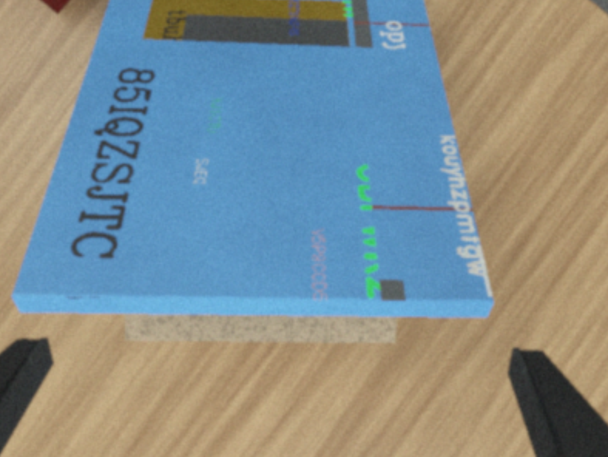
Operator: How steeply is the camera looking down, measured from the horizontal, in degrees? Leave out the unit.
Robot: 86
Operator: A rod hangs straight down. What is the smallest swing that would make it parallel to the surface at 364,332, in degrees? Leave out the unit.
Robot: 90
